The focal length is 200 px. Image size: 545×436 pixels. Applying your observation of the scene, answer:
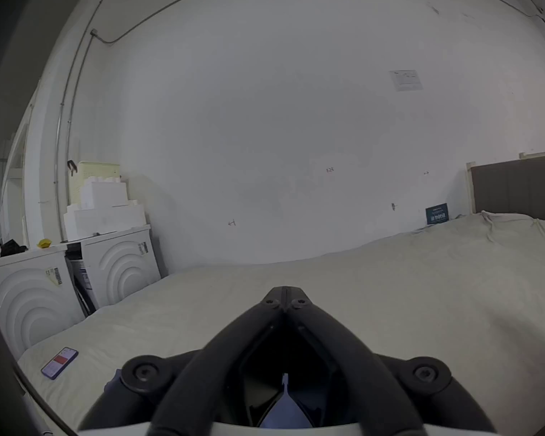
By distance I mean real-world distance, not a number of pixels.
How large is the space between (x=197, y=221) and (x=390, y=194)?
123.2cm

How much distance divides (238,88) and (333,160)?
31.01 inches

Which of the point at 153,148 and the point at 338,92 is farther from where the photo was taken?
the point at 153,148

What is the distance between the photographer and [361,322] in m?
0.445

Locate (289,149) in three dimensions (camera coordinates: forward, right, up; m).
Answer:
(1.142, 0.095, 0.399)

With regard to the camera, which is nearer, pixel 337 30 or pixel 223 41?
pixel 337 30

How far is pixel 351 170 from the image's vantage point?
3.575ft

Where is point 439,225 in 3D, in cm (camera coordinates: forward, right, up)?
(91.2, 95.0, -6.8)

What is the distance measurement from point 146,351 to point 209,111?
52.68 inches

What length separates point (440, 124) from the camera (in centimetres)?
92.4

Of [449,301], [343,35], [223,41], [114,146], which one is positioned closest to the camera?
[449,301]

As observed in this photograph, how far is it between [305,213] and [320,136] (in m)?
0.459

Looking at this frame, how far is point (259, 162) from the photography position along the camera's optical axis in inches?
46.64

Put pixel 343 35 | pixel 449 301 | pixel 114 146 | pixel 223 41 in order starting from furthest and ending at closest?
1. pixel 114 146
2. pixel 223 41
3. pixel 343 35
4. pixel 449 301

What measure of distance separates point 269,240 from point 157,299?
706 millimetres

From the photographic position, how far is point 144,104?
1.306 meters

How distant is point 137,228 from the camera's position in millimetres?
1153

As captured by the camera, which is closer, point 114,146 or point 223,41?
point 223,41

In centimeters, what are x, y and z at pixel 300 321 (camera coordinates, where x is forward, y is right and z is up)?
(8.0, 1.1, -4.5)

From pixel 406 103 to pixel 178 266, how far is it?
192.0 cm

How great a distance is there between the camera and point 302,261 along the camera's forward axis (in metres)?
1.083

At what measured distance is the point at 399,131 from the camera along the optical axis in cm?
99.9

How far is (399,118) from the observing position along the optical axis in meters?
0.985
